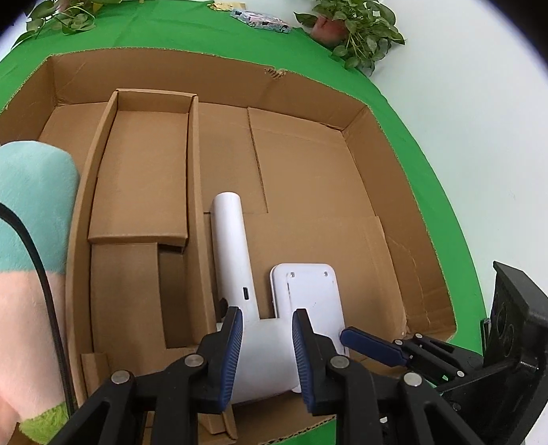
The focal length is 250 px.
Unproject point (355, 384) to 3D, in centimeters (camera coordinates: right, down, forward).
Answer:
(2.6, 5.0, 6.0)

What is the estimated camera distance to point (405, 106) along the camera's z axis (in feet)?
2.272

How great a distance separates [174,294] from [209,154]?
0.153m

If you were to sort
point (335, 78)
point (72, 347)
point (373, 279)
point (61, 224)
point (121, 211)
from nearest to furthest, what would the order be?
point (72, 347)
point (61, 224)
point (121, 211)
point (373, 279)
point (335, 78)

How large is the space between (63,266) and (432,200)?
0.646m

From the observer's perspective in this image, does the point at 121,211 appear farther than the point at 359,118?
No

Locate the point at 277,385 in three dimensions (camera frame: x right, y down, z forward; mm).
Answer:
(3, 104, 132)

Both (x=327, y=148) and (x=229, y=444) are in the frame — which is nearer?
(x=229, y=444)

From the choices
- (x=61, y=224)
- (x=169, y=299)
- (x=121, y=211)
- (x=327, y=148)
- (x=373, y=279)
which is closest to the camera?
(x=61, y=224)

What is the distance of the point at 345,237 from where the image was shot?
279mm

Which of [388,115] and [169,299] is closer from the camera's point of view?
[169,299]

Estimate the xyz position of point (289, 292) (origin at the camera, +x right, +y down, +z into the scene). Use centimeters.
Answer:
(1.3, 5.5, 18.8)

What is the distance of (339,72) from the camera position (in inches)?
25.46

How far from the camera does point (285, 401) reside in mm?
150

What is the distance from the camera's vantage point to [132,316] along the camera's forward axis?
0.408 ft

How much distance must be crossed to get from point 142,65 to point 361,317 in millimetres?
375

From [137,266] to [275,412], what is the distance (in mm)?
140

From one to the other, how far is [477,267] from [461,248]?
9.7 cm

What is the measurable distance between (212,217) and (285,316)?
98 millimetres

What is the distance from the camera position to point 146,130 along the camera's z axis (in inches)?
6.98

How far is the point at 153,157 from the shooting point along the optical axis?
17.0cm

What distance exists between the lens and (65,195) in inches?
4.14

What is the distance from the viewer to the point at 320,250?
0.831 feet
